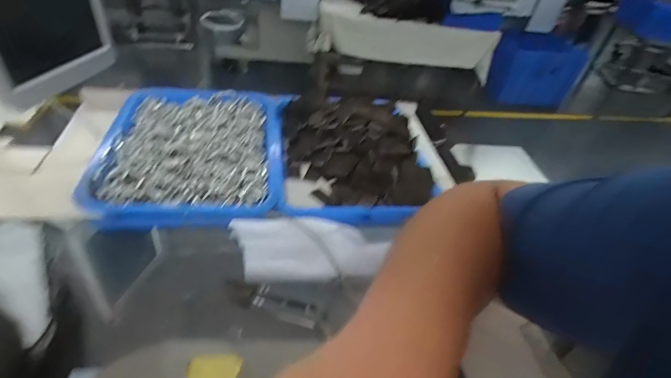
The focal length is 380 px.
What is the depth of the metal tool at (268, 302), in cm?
35.6
